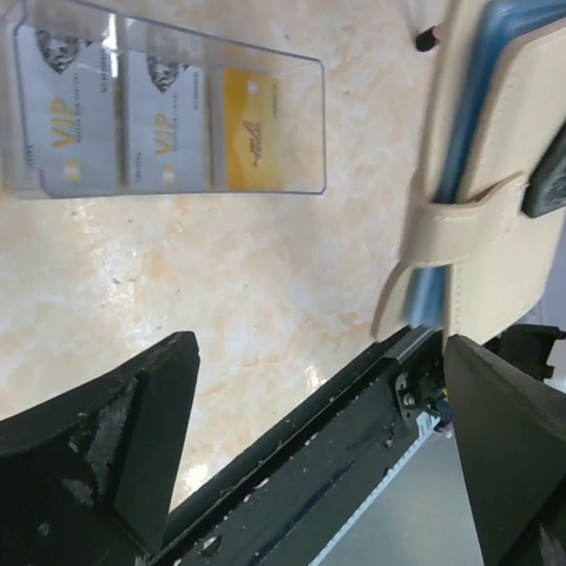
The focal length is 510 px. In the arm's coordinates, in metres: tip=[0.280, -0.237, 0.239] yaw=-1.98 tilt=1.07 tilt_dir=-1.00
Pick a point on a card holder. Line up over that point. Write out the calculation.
Card holder: at (476, 236)
Going straight down, the gripper lands at: (51, 301)
Error right in the picture ≈ 0.030 m
Error up in the picture ≈ 0.032 m
Picture right, in the arm's axes = (cos(yaw), sin(yaw)) = (cos(-1.98), sin(-1.98)) = (-0.398, -0.917)
Picture up, in the arm's axes = (-sin(yaw), cos(yaw)) = (0.917, -0.398)
Move = error right × picture right + error up × picture up = 0.030 × (-0.398, -0.917) + 0.032 × (0.917, -0.398) = (0.017, -0.040) m
New position = tip + move = (0.280, -0.237) + (0.017, -0.040) = (0.297, -0.277) m
Length of the move = √(0.017² + (-0.040)²) = 0.043 m
Lined up already (within 0.02 m)? 0.043 ≥ 0.02, so no
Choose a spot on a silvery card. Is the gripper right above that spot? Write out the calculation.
Silvery card: at (64, 64)
Going straight down, the gripper lands at: (51, 301)
Error right in the picture ≈ 0.001 m
Error up in the picture ≈ 0.134 m
Picture right, in the arm's axes = (cos(yaw), sin(yaw)) = (cos(-1.98), sin(-1.98)) = (-0.398, -0.917)
Picture up, in the arm's axes = (-sin(yaw), cos(yaw)) = (0.917, -0.398)
Move = error right × picture right + error up × picture up = 0.001 × (-0.398, -0.917) + 0.134 × (0.917, -0.398) = (0.122, -0.054) m
New position = tip + move = (0.280, -0.237) + (0.122, -0.054) = (0.402, -0.291) m
Length of the move = √(0.122² + (-0.054)²) = 0.133 m
Lined up (within 0.02 m)? 0.133 ≥ 0.02, so no
